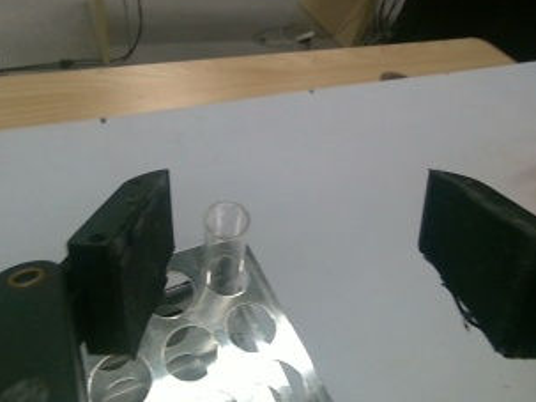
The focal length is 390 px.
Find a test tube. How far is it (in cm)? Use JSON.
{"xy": [225, 218], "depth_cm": 12.6}
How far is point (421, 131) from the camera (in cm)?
37.7
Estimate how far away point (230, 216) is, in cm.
12.7
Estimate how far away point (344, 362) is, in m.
0.214
